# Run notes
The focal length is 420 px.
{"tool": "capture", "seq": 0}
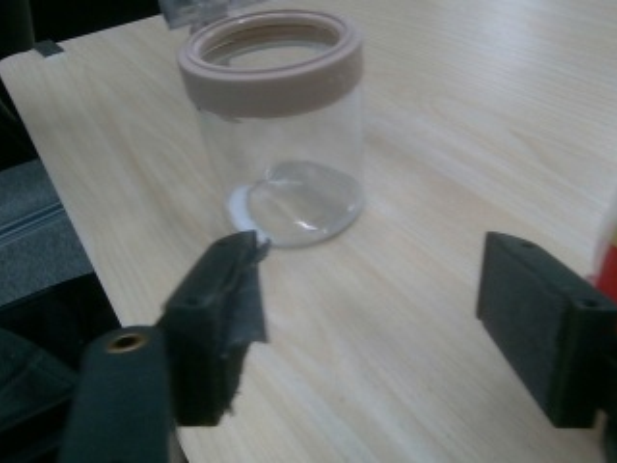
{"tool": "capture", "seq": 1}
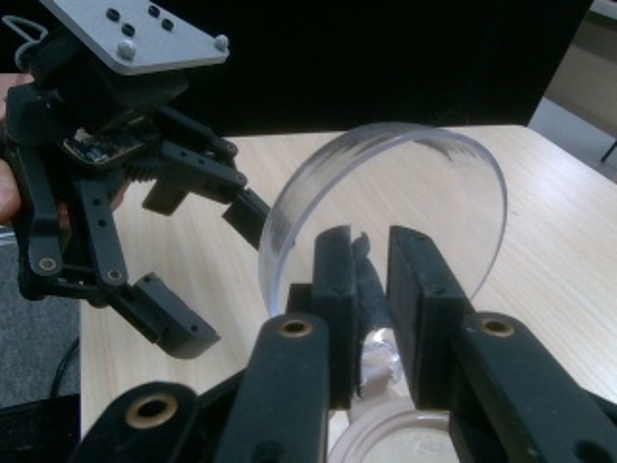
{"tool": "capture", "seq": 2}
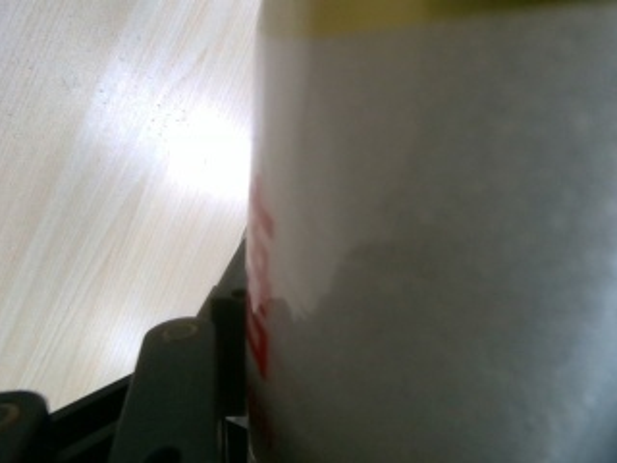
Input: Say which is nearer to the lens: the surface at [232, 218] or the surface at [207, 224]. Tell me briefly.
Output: the surface at [207, 224]
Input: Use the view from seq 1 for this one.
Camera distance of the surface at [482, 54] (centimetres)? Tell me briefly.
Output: 92.0 cm, roughly.
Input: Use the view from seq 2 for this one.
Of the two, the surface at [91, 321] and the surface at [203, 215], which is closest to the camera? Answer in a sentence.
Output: The nearer one is the surface at [91, 321].
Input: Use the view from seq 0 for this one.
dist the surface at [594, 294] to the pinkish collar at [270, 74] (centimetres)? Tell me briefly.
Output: About 12.7 cm.
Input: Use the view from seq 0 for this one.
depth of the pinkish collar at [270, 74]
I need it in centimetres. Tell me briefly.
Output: 15.5 cm.
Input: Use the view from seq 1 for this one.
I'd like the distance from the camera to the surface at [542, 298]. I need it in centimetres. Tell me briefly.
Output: Roughly 32.7 cm from the viewpoint.
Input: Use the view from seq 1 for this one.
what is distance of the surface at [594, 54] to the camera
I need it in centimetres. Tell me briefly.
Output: Roughly 132.9 cm from the viewpoint.
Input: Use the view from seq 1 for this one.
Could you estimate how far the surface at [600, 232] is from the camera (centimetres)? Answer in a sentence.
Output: The camera is 41.3 cm from the surface at [600, 232].
